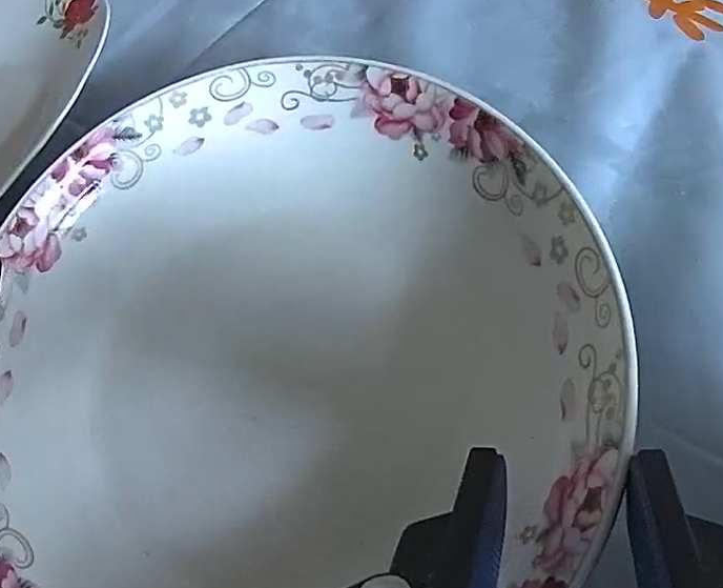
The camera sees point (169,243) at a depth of 7.3in.
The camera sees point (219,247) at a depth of 7.2in.
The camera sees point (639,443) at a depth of 5.9in.
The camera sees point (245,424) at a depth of 6.4in.
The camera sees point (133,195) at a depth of 7.3in.
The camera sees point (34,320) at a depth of 6.8in.
